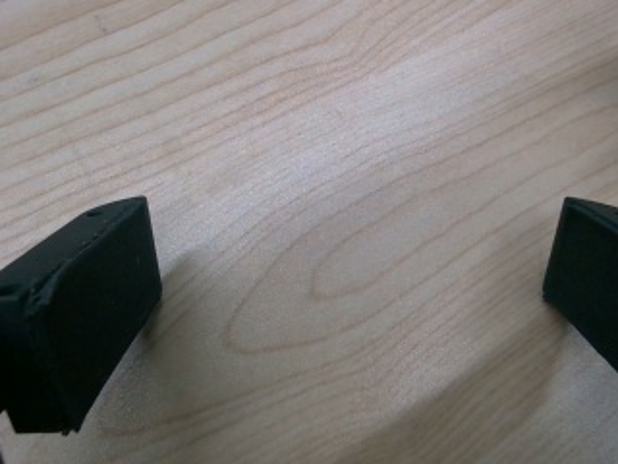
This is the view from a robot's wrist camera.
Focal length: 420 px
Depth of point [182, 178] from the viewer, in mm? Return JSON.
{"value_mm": 108}
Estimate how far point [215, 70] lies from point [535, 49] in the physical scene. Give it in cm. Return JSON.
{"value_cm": 9.6}
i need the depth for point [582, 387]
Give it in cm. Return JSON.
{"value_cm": 8.7}
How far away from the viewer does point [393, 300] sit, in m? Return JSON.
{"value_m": 0.095}
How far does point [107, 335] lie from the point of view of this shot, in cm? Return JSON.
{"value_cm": 7.0}
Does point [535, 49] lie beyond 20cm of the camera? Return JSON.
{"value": false}
